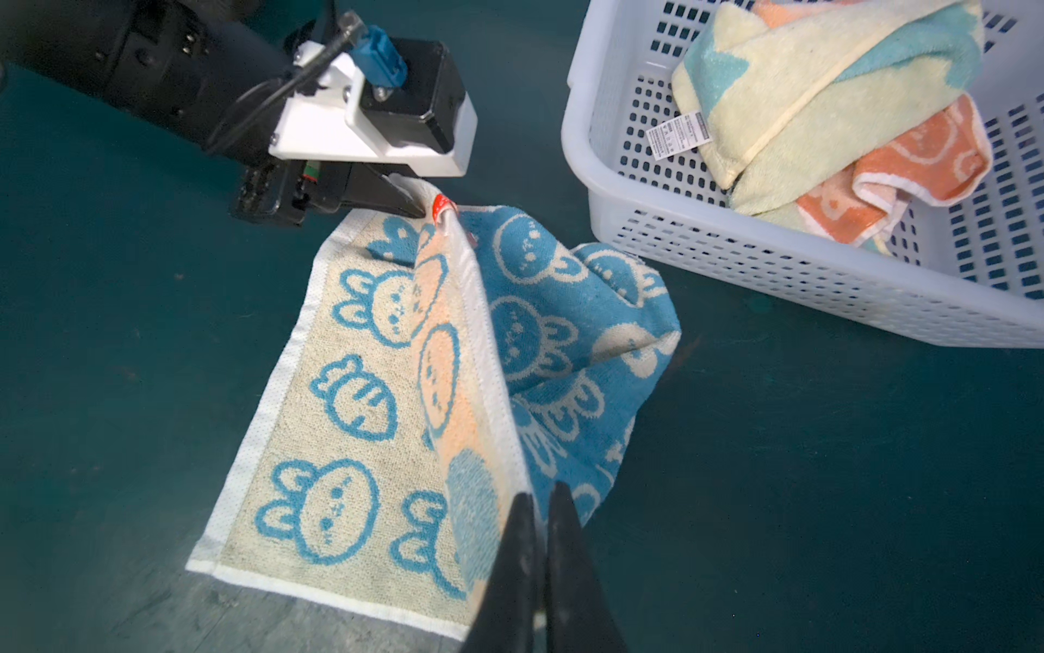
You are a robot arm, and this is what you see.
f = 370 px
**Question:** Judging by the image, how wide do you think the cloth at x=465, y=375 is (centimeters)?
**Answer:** 21.5 centimeters.

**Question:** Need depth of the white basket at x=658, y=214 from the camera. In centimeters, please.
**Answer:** 17.8 centimeters.

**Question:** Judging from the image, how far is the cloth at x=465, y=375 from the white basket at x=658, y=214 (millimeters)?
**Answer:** 117 millimeters.

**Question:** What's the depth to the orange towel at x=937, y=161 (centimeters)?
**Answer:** 24.7 centimeters.

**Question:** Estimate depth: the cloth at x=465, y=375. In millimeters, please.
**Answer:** 134 millimeters.

